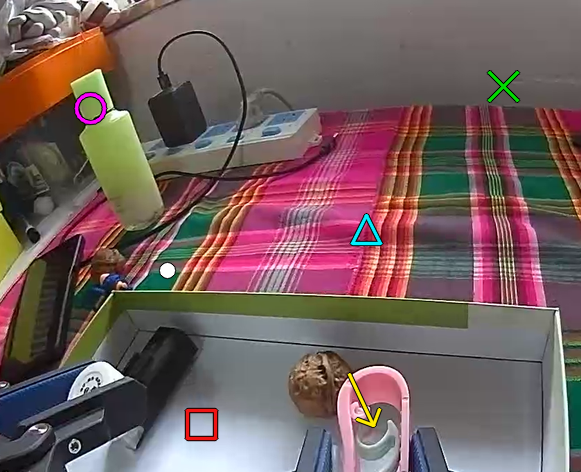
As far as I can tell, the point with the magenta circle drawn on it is 33.4 cm from the camera.
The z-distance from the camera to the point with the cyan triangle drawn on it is 27.6 cm.
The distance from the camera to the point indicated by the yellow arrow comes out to 11.2 cm.
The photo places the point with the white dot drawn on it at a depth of 30.9 cm.
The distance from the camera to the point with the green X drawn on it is 46.7 cm.
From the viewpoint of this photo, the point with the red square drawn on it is 19.0 cm away.
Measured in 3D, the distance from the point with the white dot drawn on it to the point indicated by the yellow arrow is 23.0 cm.
